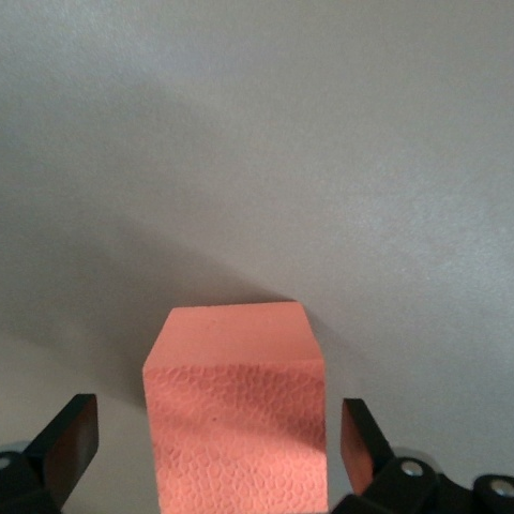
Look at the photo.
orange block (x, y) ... column 235, row 407
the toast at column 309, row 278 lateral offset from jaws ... no toast in this image
